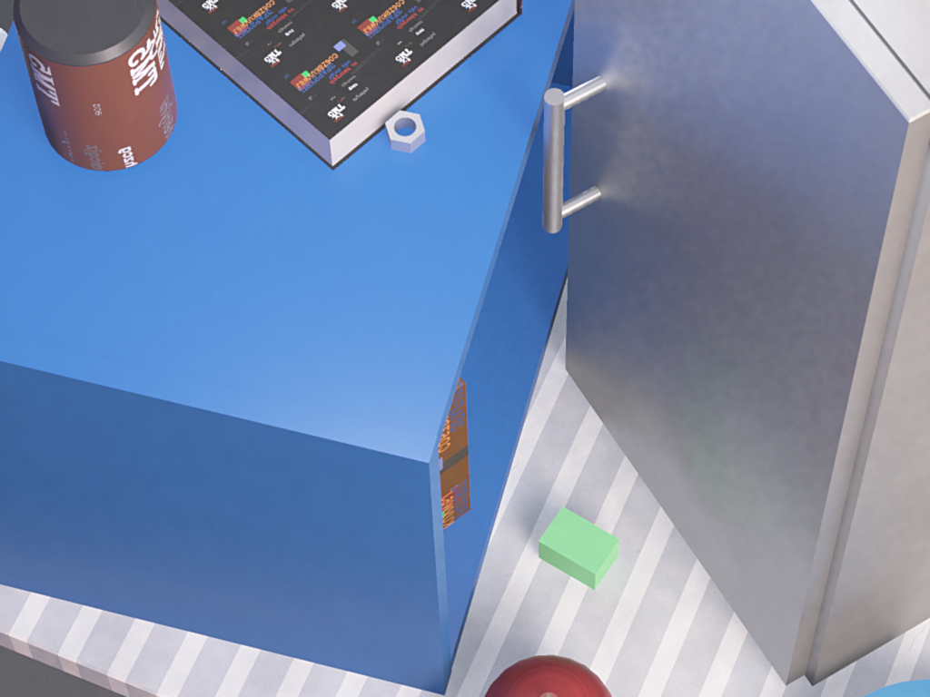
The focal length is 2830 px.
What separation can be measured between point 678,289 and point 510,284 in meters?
0.316

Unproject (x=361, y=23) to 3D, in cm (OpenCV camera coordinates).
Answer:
(-5.7, -17.8, 154.6)

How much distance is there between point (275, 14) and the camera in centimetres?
154.9

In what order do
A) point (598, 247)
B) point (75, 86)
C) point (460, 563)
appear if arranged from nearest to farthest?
1. point (75, 86)
2. point (598, 247)
3. point (460, 563)

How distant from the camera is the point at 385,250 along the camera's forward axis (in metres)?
1.514

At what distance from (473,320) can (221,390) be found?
0.138 meters

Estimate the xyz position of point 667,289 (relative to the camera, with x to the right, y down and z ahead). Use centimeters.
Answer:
(11.3, -3.2, 157.2)

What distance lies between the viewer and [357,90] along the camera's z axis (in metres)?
1.525

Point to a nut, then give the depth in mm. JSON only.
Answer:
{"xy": [405, 122], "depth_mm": 1547}

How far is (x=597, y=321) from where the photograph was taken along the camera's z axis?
5.660ft

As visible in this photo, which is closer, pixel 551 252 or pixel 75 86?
pixel 75 86

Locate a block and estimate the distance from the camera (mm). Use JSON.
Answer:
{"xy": [578, 548], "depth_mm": 1758}

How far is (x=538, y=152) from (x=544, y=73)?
341 mm

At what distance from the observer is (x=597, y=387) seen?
1.795 m

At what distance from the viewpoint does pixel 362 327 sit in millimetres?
1492

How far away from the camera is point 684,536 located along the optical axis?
177.9cm

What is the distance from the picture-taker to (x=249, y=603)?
1.694 m

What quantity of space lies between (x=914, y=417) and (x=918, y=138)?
0.283m
